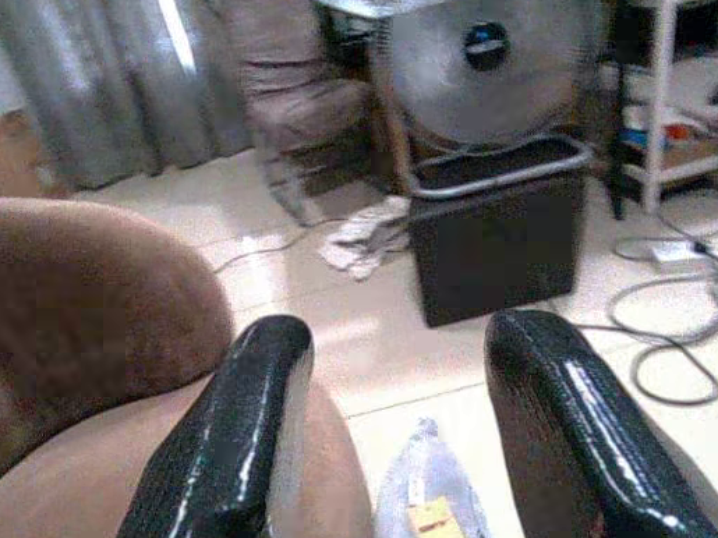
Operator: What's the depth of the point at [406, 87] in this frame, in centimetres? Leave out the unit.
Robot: 119.2
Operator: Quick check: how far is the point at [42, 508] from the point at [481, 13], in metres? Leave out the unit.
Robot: 1.103
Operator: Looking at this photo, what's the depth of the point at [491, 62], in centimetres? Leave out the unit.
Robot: 113.4
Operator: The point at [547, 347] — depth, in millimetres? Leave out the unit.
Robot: 80
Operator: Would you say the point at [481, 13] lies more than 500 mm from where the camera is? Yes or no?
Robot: yes
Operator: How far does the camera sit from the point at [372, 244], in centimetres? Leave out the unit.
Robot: 166.1
